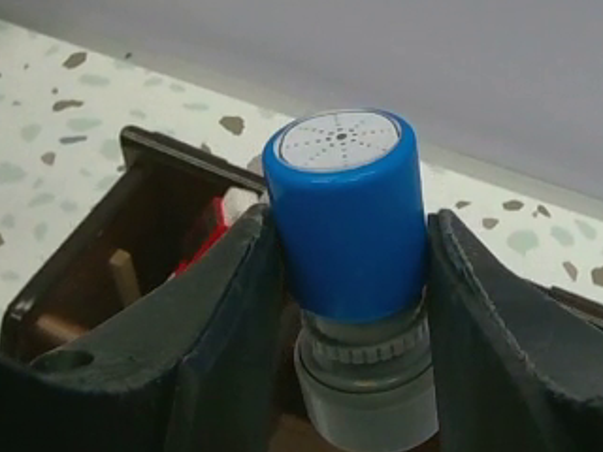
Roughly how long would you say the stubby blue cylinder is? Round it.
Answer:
4 centimeters
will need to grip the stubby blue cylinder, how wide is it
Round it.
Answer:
3 centimeters
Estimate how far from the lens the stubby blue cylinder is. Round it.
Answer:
13 centimeters
